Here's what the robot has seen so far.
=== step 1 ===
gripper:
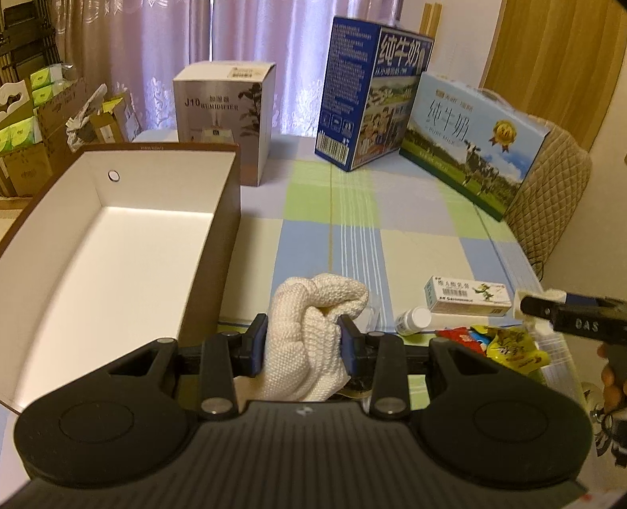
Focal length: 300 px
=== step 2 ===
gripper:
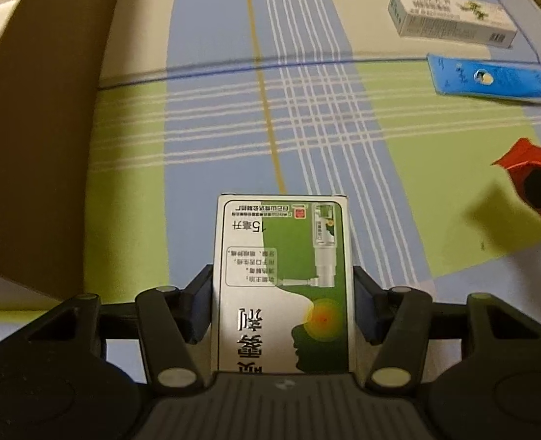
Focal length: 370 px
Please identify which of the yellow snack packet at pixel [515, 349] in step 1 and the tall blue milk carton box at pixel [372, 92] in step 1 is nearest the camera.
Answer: Measured from the camera, the closer of the yellow snack packet at pixel [515, 349] in step 1 and the tall blue milk carton box at pixel [372, 92] in step 1 is the yellow snack packet.
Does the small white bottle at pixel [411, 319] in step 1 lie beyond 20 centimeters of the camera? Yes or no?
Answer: yes
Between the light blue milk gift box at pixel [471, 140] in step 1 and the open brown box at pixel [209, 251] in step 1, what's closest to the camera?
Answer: Between the open brown box at pixel [209, 251] in step 1 and the light blue milk gift box at pixel [471, 140] in step 1, the nearer to the camera turns out to be the open brown box.
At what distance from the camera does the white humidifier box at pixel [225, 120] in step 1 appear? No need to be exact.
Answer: From the lens, the white humidifier box at pixel [225, 120] in step 1 is about 38 centimeters away.
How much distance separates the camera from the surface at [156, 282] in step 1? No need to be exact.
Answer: The distance between the lens and the surface at [156, 282] in step 1 is 32 centimeters.
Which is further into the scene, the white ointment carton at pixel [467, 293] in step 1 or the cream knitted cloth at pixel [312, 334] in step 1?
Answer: Of the two, the white ointment carton at pixel [467, 293] in step 1 and the cream knitted cloth at pixel [312, 334] in step 1, the farther is the white ointment carton.
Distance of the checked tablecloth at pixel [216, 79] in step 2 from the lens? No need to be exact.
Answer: The estimated depth of the checked tablecloth at pixel [216, 79] in step 2 from the camera is 25 centimeters.
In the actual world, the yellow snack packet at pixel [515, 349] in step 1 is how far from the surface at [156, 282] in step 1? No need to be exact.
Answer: The estimated distance from the surface at [156, 282] in step 1 to the yellow snack packet at pixel [515, 349] in step 1 is 44 centimeters.
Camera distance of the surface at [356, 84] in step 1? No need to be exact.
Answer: The camera depth at the surface at [356, 84] in step 1 is 42 centimeters.
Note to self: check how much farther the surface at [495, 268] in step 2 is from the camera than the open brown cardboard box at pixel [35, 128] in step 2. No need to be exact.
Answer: Seen from the camera, the surface at [495, 268] in step 2 lies further off than the open brown cardboard box at pixel [35, 128] in step 2 by about 6 centimeters.
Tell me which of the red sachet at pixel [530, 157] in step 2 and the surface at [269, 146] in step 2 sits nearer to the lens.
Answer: Checking the red sachet at pixel [530, 157] in step 2 against the surface at [269, 146] in step 2, the one with less depth is the red sachet at pixel [530, 157] in step 2.
